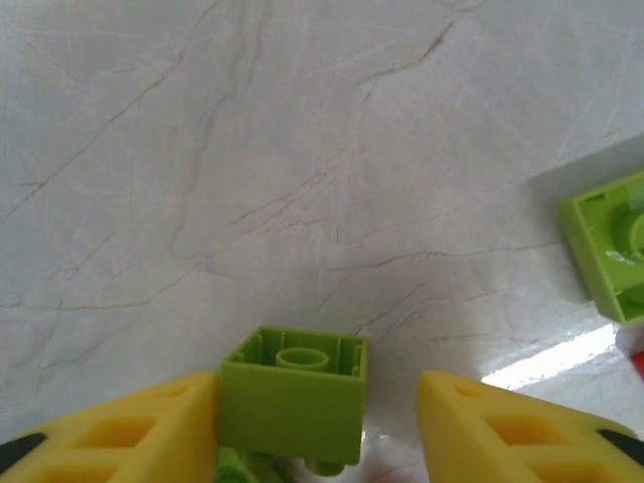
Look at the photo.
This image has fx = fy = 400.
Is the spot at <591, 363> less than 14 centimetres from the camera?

Yes.

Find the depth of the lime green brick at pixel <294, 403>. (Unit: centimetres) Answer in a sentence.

Looking through the camera, the lime green brick at pixel <294, 403> is about 8.3 centimetres away.

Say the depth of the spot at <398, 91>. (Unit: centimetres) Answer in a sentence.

Relative to the camera, the spot at <398, 91> sits at a depth of 10.8 centimetres.

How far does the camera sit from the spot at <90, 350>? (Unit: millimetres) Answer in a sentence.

The range from the camera to the spot at <90, 350> is 124 millimetres.

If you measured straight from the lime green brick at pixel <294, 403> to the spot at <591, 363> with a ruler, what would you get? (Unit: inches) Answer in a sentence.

The Euclidean distance from the lime green brick at pixel <294, 403> to the spot at <591, 363> measures 3.2 inches.

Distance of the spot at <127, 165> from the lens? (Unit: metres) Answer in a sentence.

Along the camera's viewing axis, the spot at <127, 165> is 0.120 metres out.

